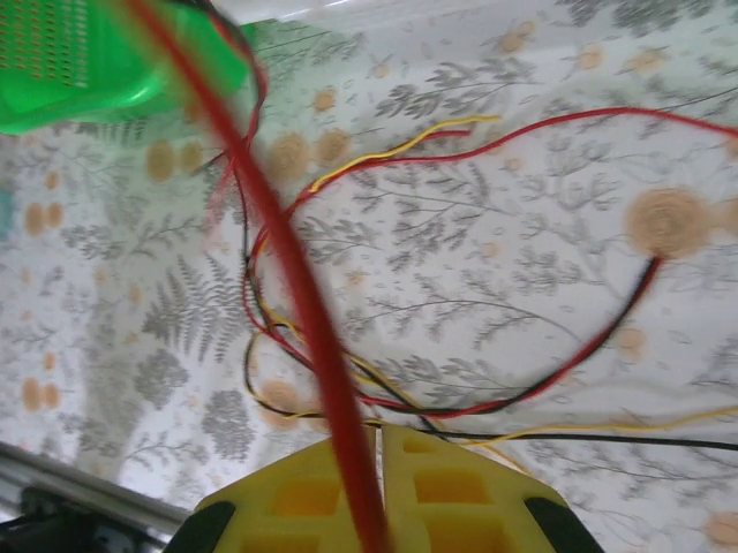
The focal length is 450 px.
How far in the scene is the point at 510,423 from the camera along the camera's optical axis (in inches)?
10.98

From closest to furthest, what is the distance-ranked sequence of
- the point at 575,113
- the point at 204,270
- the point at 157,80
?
the point at 575,113 → the point at 157,80 → the point at 204,270

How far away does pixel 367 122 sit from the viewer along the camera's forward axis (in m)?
0.321

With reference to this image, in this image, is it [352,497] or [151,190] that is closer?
[352,497]

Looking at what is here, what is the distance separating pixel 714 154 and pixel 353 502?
0.265m

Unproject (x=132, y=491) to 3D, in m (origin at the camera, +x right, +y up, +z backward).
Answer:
(-0.237, -0.212, -0.439)

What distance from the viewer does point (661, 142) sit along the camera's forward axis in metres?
0.242

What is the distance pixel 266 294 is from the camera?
1.189 ft

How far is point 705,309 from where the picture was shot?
23.4 centimetres

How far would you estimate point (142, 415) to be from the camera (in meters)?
0.431

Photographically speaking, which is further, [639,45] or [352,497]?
[639,45]

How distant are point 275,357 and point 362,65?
231mm

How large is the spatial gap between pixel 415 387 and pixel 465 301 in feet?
0.225

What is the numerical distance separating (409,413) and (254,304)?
0.506 feet

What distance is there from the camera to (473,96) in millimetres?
288

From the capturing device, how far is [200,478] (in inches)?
15.66

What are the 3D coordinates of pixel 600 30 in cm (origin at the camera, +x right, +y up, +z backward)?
(13.1, 14.1, -25.5)
